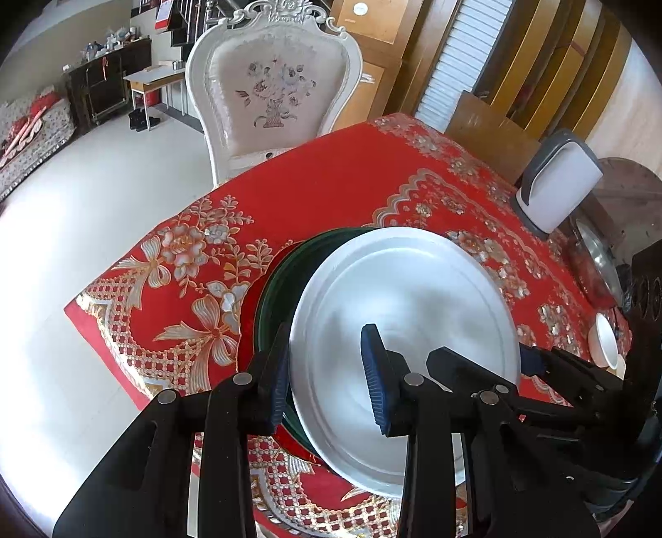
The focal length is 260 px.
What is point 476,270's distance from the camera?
14.6 centimetres

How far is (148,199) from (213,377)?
1.48 m

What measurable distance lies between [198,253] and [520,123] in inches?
48.20

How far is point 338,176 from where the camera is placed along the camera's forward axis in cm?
35.6

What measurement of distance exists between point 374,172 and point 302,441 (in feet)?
1.23

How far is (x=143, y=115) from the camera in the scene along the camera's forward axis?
1495 millimetres

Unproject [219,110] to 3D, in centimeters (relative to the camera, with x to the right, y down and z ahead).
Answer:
(-28.6, -40.8, 52.4)

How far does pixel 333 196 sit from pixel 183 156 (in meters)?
1.65

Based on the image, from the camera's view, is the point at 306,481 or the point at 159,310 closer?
the point at 306,481

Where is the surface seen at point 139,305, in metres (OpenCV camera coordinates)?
(-0.176, 0.034, 0.188)

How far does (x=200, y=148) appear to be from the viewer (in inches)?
59.63

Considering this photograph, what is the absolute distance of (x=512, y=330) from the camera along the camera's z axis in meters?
0.13

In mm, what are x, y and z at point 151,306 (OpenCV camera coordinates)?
(-164, 34, 191)

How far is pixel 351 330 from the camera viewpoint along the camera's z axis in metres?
0.14

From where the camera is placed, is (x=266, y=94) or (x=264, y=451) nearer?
(x=264, y=451)

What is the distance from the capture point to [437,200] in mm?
387

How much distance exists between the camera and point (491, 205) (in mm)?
445

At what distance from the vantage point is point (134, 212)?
110.6cm

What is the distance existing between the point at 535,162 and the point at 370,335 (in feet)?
1.64

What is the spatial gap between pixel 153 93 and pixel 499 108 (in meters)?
2.89

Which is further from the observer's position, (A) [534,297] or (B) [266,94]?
(B) [266,94]

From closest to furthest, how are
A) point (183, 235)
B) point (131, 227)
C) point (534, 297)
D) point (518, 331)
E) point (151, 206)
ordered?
1. point (183, 235)
2. point (518, 331)
3. point (534, 297)
4. point (131, 227)
5. point (151, 206)

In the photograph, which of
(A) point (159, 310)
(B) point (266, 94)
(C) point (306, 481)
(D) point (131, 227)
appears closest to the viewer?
(C) point (306, 481)
